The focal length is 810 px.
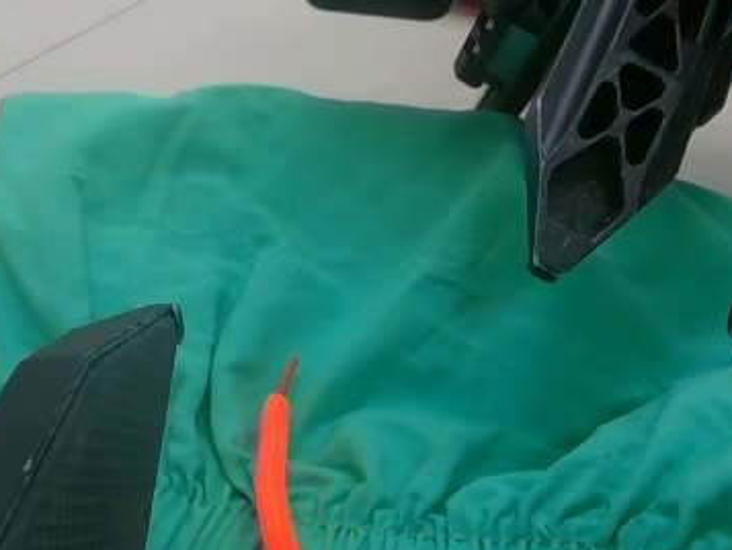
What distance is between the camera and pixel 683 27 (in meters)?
0.161

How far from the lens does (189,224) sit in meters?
0.187

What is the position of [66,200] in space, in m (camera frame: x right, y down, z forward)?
(-0.069, -0.017, 0.185)

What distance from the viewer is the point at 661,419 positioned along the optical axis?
0.125m

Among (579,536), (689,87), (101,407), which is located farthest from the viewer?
(689,87)

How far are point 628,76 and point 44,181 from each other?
132mm

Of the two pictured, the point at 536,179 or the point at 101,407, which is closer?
the point at 101,407

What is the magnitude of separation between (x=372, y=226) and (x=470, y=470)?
66mm

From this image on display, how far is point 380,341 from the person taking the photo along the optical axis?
6.16 inches

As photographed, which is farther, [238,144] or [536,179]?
[238,144]

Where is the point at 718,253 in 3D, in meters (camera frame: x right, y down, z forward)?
(0.080, -0.005, 0.183)

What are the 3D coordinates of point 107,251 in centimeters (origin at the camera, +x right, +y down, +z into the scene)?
(-5.5, -0.5, 16.9)

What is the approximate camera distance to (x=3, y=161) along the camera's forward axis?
0.642ft

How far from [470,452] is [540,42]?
0.339 feet

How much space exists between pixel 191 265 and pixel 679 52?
10.6cm

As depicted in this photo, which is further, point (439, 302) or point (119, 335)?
point (439, 302)

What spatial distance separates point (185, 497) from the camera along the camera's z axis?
0.128 m

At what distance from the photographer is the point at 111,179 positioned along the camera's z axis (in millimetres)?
194

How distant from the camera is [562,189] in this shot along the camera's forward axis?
145 millimetres

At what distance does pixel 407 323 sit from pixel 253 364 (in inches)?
1.23

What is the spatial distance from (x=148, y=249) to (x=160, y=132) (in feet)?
0.139

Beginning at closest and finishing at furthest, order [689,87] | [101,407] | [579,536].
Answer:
[101,407]
[579,536]
[689,87]

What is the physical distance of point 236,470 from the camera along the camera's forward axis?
0.429 ft
